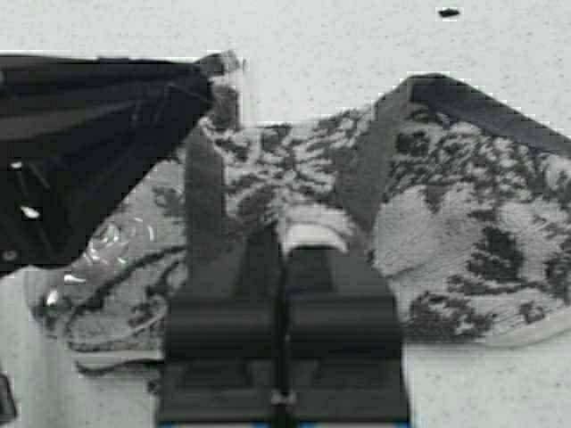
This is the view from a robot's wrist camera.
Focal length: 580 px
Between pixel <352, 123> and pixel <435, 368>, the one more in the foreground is pixel <435, 368>.
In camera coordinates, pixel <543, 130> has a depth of 0.322 meters.
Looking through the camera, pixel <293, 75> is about 0.393 meters away.
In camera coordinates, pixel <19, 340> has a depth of 0.301 meters.
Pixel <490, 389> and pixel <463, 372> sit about 0.014 meters from each other.
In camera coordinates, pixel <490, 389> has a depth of 0.261 meters.
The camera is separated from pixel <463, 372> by 0.268 meters.
